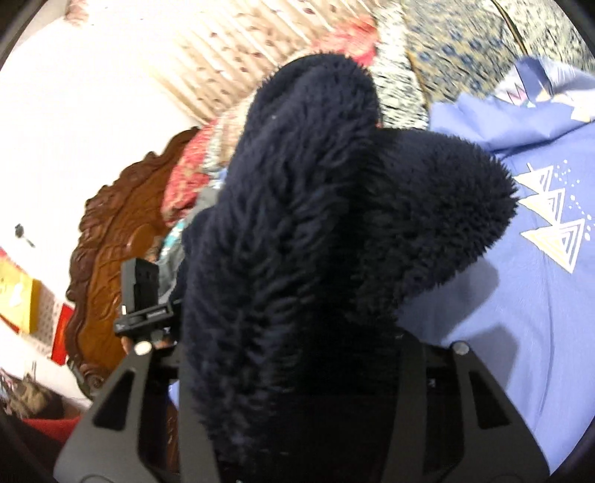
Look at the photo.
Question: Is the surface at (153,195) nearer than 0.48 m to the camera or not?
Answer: No

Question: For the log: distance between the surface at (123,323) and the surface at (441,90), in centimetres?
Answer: 56.3 cm

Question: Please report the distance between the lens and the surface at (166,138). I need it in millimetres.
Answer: Roughly 1212 mm.

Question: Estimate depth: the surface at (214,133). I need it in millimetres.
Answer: Around 772 mm.

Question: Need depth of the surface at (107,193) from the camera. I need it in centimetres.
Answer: 88.1 cm.

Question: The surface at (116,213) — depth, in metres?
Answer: It's roughly 0.932 m from the lens.

